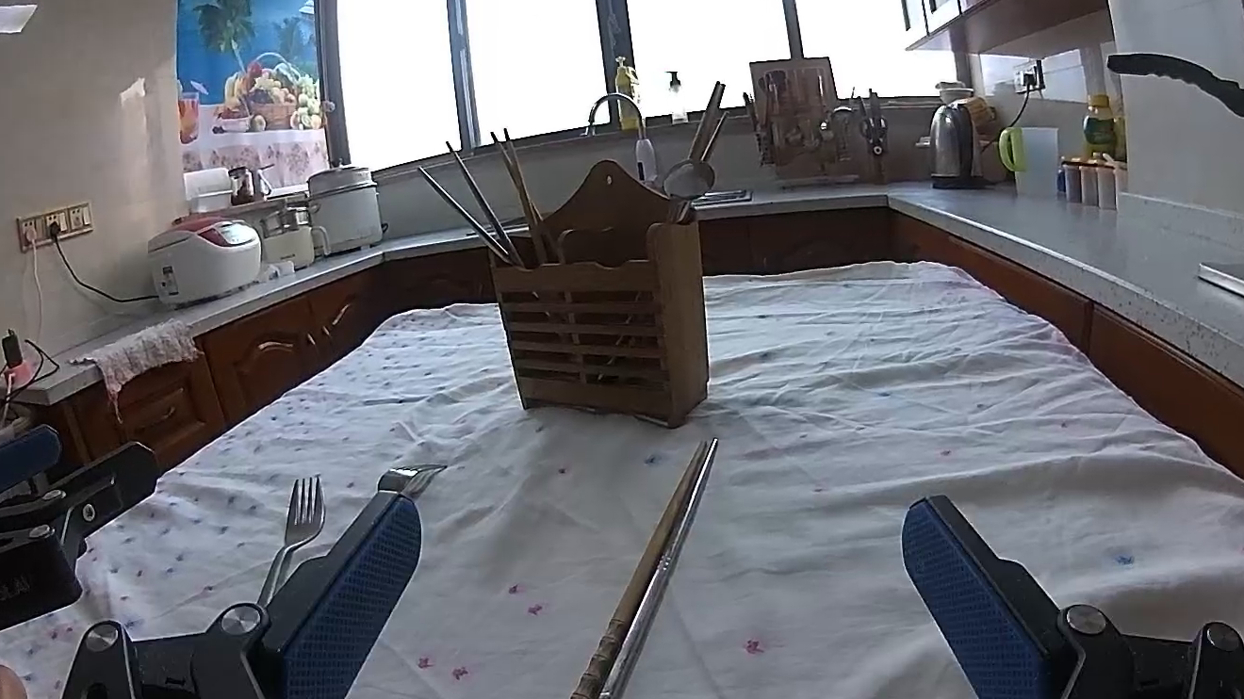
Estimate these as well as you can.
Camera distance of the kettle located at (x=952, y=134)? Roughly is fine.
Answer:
It's 1320mm away.
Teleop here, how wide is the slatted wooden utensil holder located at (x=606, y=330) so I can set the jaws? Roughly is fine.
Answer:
It's about 160mm across.
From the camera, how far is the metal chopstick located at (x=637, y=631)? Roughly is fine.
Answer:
The depth is 213mm.
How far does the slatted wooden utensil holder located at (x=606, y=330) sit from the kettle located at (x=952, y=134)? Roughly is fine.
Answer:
Around 1318mm.
